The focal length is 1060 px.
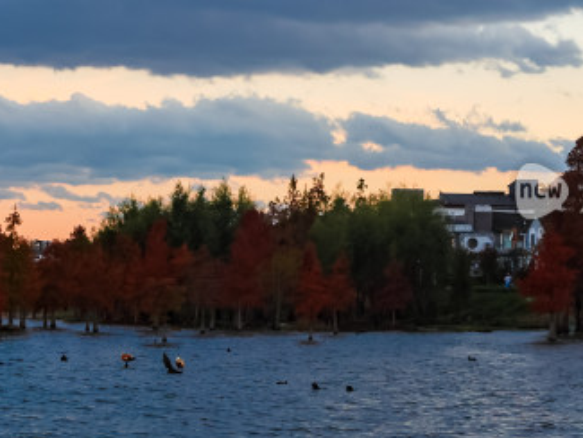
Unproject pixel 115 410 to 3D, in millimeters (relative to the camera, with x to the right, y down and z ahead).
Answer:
(-10665, 11574, 63614)

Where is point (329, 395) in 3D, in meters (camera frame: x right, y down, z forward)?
(2.51, 12.26, 74.26)

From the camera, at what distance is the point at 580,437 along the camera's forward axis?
51864 mm

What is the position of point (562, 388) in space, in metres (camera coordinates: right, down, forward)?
(20.05, 12.65, 81.59)

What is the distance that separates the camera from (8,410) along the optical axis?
2491 inches

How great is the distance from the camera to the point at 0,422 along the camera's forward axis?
56202 mm

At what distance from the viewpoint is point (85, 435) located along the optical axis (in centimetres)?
5059

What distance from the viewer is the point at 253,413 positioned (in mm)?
62056

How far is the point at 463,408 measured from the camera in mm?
65788

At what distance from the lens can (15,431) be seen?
5216 centimetres

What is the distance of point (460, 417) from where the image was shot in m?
60.5

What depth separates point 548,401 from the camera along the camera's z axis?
71206mm
